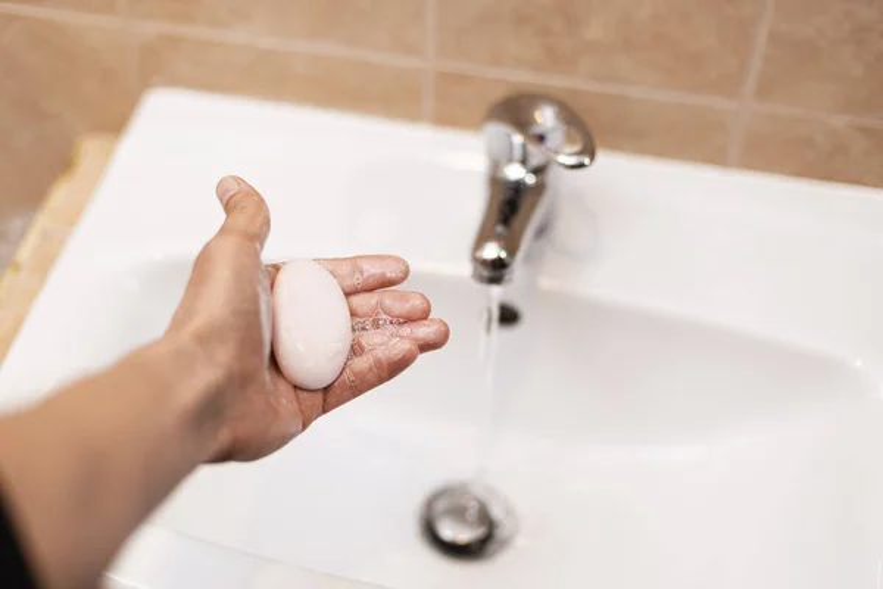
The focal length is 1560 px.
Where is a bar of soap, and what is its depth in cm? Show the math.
Position in the image: (309, 324)
Edge pixels: (302, 259), (317, 389)
Apparent size = sqrt((317 - 302)**2 + (389 - 259)**2) = 131 px
True size ~ 7.5 cm
Distance = focal length * true size / apparent size = 1560 * 7.5 / 131 = 89.3 cm
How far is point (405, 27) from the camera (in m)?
1.061
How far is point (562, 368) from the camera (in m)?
1.068
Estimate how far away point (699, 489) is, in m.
1.032
